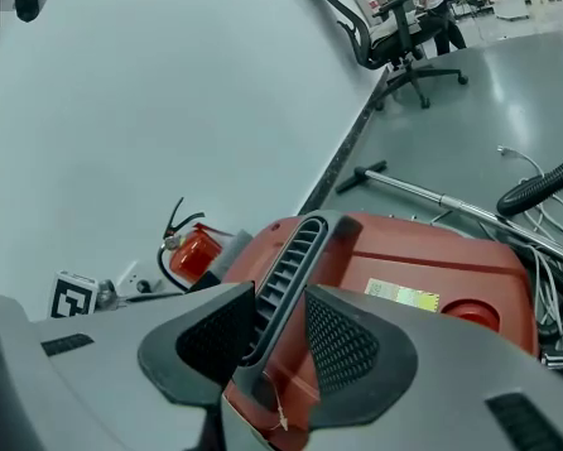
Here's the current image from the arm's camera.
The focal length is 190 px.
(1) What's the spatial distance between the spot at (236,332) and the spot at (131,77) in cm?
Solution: Roughly 65.4 cm
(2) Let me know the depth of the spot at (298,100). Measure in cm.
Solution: Roughly 73.2 cm
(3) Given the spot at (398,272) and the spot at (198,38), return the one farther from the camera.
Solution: The spot at (198,38)
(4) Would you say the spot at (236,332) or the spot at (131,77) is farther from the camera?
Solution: The spot at (131,77)
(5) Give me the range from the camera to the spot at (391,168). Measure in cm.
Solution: Roughly 74.3 cm
